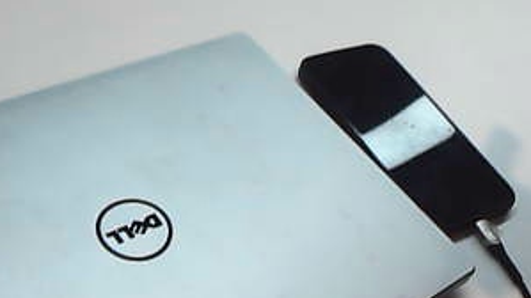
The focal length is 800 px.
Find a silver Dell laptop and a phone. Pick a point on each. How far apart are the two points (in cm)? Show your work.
Silver Dell laptop: pixel (196, 229), depth ≈ 43.2 cm
Phone: pixel (357, 86), depth ≈ 56.7 cm
Difference across the image ≈ 13.1 cm
Depth difference = 56.7 − 43.2 = 13.5 cm
Total distance = √(difference across the image² + depth difference²) = √(13.1² + 13.5²) = 18.8 cm
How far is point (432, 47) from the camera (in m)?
0.644
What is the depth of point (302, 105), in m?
0.527
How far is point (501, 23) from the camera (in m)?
0.694
